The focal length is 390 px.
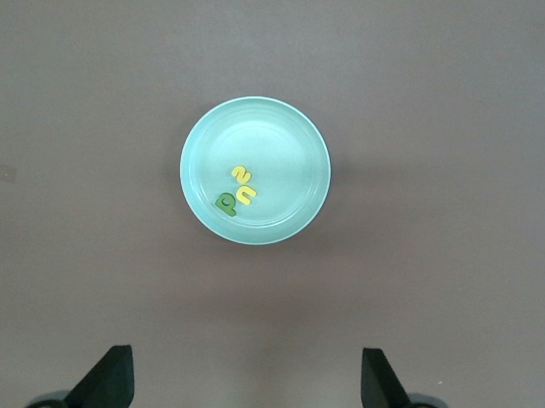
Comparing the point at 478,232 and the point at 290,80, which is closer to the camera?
the point at 290,80

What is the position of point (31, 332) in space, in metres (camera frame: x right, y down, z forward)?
(-0.376, 0.201, 0.601)

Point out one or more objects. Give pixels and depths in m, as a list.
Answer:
- green plate [290,140]: 0.523 m

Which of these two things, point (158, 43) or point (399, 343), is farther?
point (399, 343)

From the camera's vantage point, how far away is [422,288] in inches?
22.52

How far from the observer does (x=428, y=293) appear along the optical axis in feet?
1.881

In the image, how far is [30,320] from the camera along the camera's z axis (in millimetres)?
596

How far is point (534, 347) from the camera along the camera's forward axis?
1.933 feet

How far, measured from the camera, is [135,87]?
51.2 cm

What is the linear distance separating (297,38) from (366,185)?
21.3cm

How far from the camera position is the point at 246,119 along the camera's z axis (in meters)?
0.517

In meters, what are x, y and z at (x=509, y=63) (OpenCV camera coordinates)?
(0.306, -0.181, 0.500)

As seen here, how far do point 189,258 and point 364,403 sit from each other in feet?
1.505

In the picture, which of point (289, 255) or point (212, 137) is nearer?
point (212, 137)

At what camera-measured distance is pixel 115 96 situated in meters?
0.515

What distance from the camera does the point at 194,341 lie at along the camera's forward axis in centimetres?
59.8

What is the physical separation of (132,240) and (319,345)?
0.323 metres

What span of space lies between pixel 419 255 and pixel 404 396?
19.00 inches
